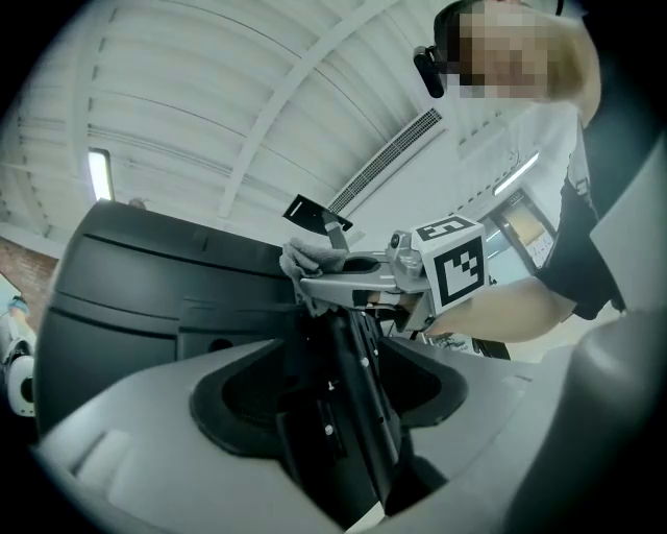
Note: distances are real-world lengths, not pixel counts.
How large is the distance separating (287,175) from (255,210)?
54.7 cm

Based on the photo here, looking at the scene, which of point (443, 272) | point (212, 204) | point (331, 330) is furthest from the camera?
point (212, 204)

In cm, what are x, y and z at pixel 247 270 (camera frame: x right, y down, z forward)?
(-18.4, 1.7, 31.8)

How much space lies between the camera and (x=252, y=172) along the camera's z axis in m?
1.28

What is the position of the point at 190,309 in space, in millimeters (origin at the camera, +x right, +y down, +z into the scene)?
(-166, 54, 144)

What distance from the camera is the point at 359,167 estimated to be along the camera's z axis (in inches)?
59.98

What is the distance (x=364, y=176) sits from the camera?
1.36 meters

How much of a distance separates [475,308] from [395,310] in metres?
0.10

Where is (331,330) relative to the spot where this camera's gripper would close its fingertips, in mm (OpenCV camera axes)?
(-9, 51, 124)

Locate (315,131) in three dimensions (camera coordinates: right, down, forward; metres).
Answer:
(-0.147, -1.131, 1.123)

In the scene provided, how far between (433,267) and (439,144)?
1735mm

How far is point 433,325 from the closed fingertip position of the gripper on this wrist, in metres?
0.11

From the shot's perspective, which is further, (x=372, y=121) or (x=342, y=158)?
(x=342, y=158)

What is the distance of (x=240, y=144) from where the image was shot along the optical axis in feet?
3.32

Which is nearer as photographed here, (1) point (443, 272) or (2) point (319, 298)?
(1) point (443, 272)

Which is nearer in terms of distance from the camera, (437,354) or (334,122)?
(437,354)

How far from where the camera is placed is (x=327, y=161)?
1393 mm

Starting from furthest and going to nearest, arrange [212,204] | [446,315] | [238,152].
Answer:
[212,204], [238,152], [446,315]

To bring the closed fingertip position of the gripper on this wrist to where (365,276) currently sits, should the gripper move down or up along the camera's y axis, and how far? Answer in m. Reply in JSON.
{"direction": "up", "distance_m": 0.039}

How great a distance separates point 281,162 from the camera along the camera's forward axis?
4.223 feet

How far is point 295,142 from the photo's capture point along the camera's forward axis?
116.2 cm

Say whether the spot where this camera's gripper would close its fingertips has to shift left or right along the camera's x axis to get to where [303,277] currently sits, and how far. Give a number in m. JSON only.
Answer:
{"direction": "left", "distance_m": 0.040}

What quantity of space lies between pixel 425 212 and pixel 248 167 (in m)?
2.77

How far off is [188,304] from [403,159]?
1.69 metres

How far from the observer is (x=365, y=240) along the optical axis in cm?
262.8

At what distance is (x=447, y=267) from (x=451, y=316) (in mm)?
71

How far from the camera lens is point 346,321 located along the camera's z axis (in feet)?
0.78
